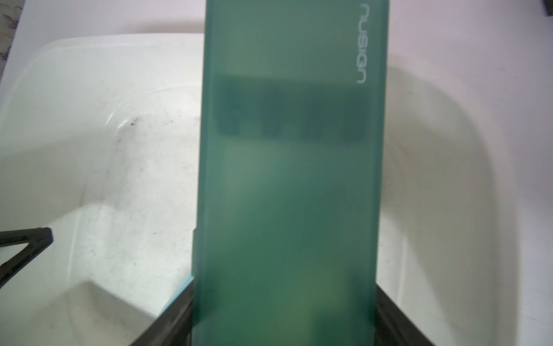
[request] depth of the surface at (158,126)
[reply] 213 mm
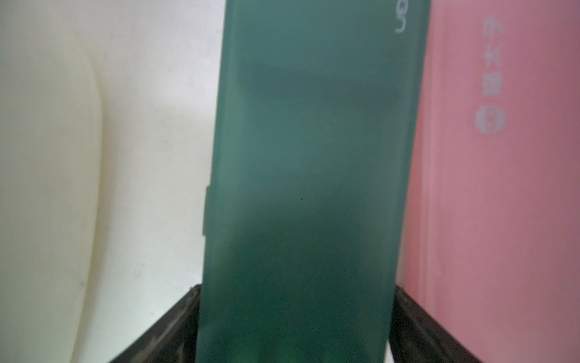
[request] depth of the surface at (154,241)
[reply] 96 mm
